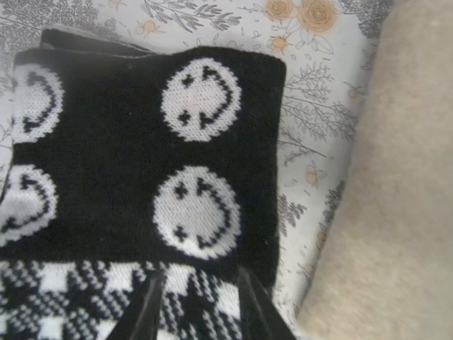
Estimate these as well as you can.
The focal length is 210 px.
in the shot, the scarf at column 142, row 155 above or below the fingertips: above
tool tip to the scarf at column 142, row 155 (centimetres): 9.9
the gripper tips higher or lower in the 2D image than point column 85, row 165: lower
